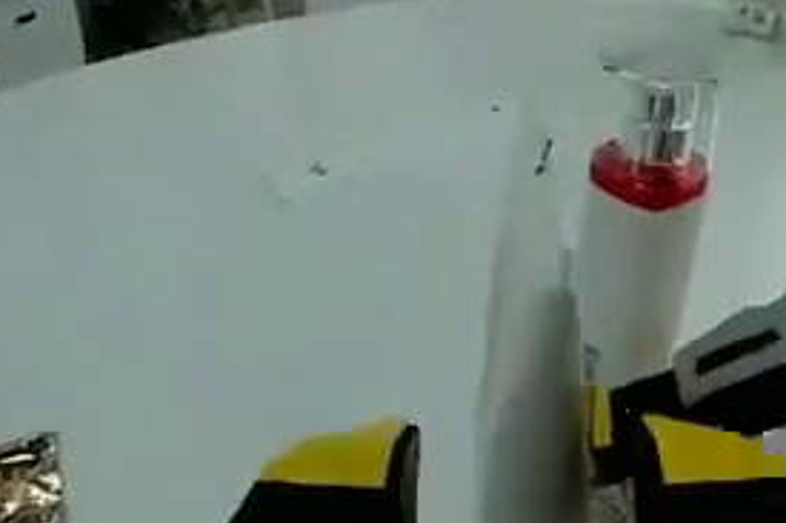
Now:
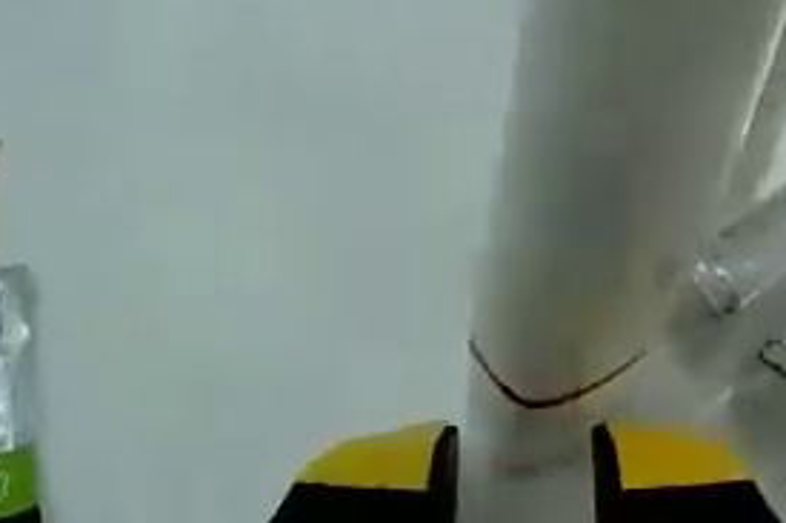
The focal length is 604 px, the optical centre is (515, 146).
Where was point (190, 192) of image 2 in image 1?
[228, 463]
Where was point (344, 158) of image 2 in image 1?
[337, 414]
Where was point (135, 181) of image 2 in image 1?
[182, 458]
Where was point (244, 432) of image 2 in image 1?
out of view
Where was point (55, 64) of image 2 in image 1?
[73, 341]
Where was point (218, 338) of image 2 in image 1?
out of view
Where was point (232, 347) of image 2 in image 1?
out of view
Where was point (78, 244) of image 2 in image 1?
[157, 517]
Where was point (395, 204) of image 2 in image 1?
hidden
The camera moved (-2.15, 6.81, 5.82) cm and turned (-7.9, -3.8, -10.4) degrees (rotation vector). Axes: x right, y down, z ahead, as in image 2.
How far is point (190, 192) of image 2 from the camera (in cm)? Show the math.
Same point in image 1: (228, 463)
Lens distortion: too large to triangulate
Depth by eye ≈ 18.1 cm
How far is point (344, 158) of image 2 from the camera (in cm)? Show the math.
Same point in image 1: (337, 414)
Lens distortion: too large to triangulate
Depth by eye ≈ 21.1 cm
